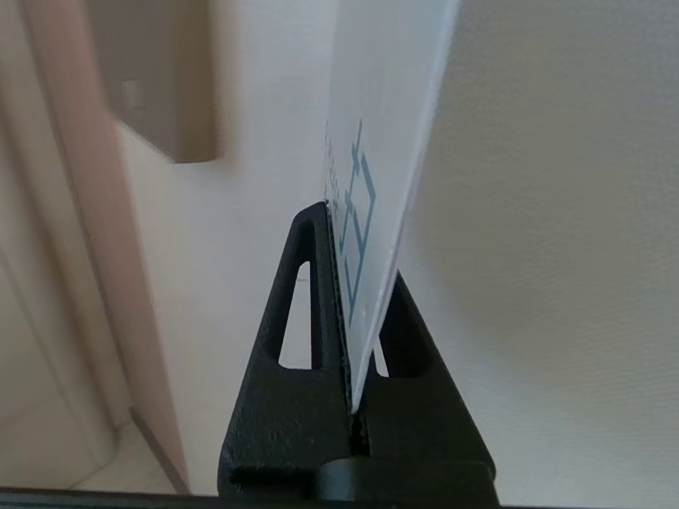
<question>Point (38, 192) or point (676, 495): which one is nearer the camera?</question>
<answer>Point (676, 495).</answer>
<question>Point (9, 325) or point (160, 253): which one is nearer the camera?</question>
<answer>Point (160, 253).</answer>
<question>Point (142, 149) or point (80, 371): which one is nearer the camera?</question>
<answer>Point (142, 149).</answer>
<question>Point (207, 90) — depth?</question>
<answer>8.0 inches.</answer>
